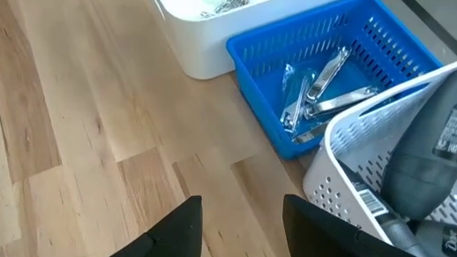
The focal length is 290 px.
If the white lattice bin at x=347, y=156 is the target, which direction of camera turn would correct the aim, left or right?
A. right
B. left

A. right

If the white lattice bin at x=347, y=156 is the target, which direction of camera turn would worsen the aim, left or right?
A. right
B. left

B. left

